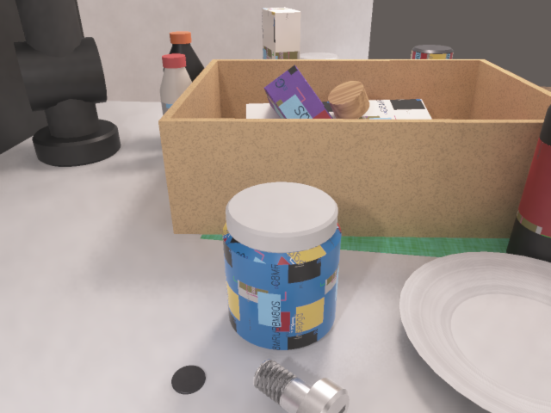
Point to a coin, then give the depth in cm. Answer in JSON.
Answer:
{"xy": [188, 379], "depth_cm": 29.3}

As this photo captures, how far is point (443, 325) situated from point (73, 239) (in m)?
0.356

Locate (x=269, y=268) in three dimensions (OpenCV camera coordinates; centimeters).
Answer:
(-0.4, 3.9, 27.7)

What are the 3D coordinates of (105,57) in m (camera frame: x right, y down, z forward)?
(-1.302, -1.144, 3.387)

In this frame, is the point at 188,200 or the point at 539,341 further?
the point at 188,200

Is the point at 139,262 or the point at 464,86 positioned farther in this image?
the point at 464,86

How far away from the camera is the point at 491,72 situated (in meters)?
0.604

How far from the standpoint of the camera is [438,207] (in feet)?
1.412

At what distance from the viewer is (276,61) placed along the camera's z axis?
2.139 ft

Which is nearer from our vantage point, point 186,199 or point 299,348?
point 299,348

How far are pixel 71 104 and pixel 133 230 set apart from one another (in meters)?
0.244

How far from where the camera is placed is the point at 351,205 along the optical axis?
43.3 centimetres

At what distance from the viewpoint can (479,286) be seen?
0.368 meters

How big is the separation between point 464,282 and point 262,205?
0.626 feet

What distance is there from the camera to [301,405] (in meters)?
0.239

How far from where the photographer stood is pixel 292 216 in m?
0.288

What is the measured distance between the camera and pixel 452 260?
0.383 metres

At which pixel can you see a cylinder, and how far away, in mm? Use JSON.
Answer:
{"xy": [349, 100], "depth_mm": 509}

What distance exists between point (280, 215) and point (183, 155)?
0.163 m
